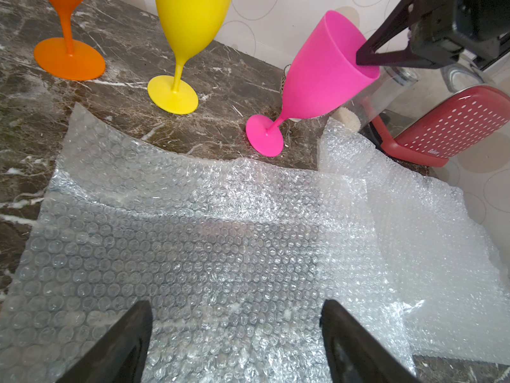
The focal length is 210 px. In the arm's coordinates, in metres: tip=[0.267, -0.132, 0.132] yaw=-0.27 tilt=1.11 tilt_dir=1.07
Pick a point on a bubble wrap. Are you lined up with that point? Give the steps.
Bubble wrap: at (197, 248)
Going straight down, the gripper lands at: (177, 328)
Offset right in the picture ≈ 0.010 m
Offset up in the picture ≈ 0.068 m
Picture right, in the arm's axes = (cos(yaw), sin(yaw)) = (cos(-0.27), sin(-0.27)) = (0.964, -0.267)
Picture up, in the arm's axes = (-sin(yaw), cos(yaw)) = (0.267, 0.964)
Move = offset right * picture right + offset up * picture up = 0.010 * (0.964, -0.267) + 0.068 * (0.267, 0.964) = (0.028, 0.063) m
Target = tip + move = (0.267, -0.132) + (0.028, 0.063) = (0.295, -0.069) m
Distance to move = sqrt(0.028^2 + 0.063^2) = 0.069 m
Lined up (within 0.02 m)? 0.069 >= 0.02, so no
